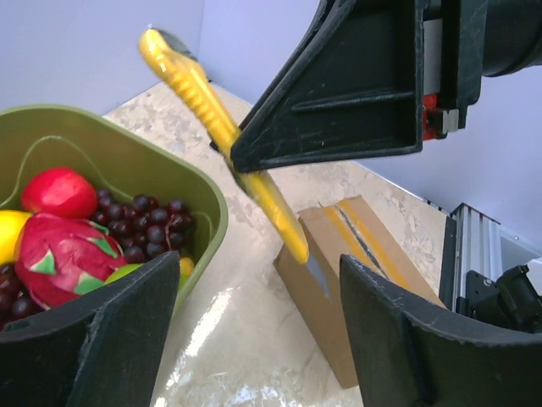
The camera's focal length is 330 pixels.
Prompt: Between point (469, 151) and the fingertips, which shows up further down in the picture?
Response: the fingertips

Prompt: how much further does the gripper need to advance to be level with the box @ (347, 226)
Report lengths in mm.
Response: 183 millimeters

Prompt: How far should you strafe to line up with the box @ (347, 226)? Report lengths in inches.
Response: 4.0 inches right

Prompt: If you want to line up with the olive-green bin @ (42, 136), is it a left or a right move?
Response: left

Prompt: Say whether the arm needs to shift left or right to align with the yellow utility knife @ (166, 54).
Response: left

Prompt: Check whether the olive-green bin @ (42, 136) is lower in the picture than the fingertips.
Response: no

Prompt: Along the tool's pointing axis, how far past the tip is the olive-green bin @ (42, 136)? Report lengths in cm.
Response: 24.1 centimeters

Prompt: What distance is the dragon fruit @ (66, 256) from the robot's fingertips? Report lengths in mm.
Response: 272 millimeters

